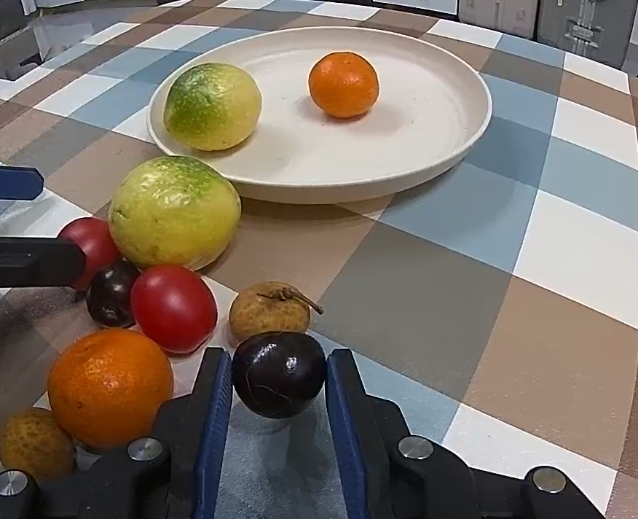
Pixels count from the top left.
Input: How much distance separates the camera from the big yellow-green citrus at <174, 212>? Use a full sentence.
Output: The big yellow-green citrus at <174, 212> is at a depth of 0.151 m.
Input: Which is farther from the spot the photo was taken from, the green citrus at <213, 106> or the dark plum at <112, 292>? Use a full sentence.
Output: Between the dark plum at <112, 292> and the green citrus at <213, 106>, the one that lies farther from the camera is the green citrus.
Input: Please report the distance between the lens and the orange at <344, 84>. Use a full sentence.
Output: The orange at <344, 84> is at a depth of 0.233 m.
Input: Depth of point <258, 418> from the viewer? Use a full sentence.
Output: The camera sees point <258, 418> at a depth of 0.141 m.
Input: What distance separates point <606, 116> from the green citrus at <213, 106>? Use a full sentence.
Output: The 3D distance between point <606, 116> and the green citrus at <213, 106> comes to 0.275 m.
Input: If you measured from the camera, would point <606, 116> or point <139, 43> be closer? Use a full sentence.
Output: Between point <606, 116> and point <139, 43>, the one that comes first in depth is point <606, 116>.
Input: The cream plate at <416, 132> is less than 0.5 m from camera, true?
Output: yes
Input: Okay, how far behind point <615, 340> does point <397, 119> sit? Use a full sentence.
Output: Taking point <615, 340> as the reference, point <397, 119> is farther away by 0.102 m.
